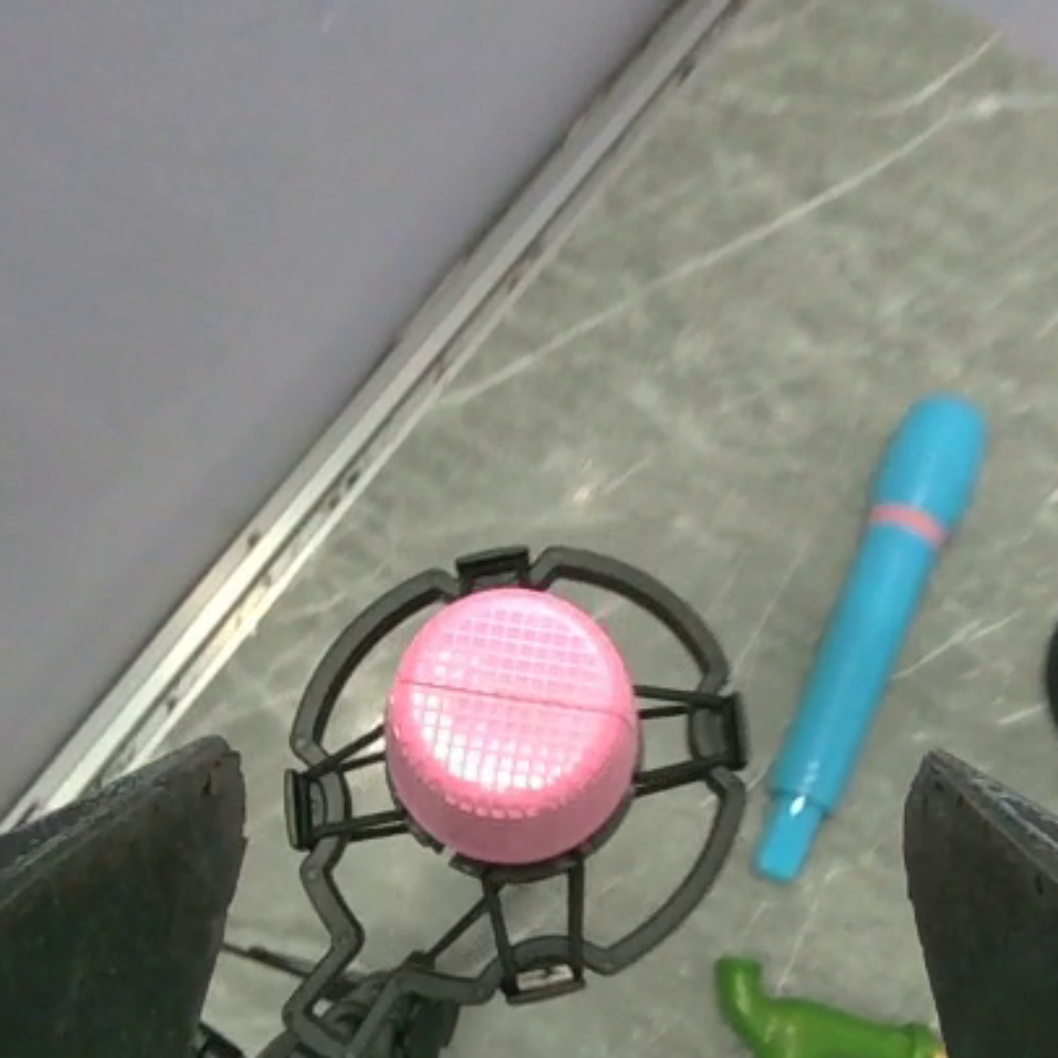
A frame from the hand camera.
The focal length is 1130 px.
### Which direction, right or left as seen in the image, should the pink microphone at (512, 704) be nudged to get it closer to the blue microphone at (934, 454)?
Right.

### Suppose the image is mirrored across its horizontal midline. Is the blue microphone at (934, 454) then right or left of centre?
Right.

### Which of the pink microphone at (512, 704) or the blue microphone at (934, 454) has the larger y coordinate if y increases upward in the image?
The blue microphone.

